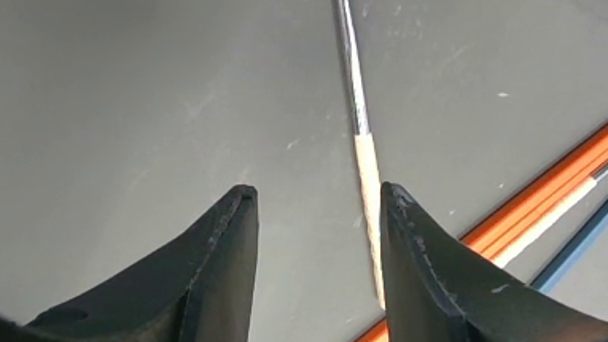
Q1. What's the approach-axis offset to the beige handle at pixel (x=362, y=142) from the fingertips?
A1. Looks like 5.7 centimetres.

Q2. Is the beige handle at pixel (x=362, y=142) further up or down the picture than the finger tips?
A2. The beige handle at pixel (x=362, y=142) is further up in the picture.

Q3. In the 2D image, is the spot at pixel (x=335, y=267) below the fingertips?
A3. Yes.

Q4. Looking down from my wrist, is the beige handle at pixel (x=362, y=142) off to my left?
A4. no

